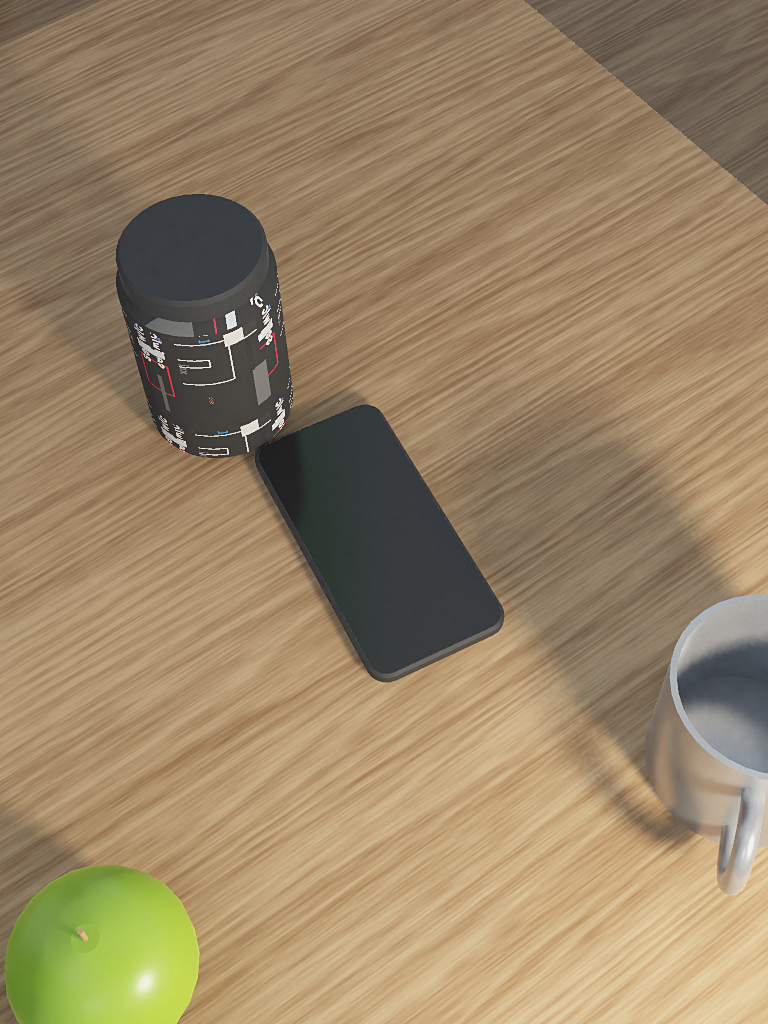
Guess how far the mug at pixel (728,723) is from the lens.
around 680 mm
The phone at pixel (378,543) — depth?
around 733 mm
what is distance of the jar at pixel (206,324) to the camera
around 679 mm
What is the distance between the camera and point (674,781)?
around 637 mm
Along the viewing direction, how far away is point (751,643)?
around 663 mm
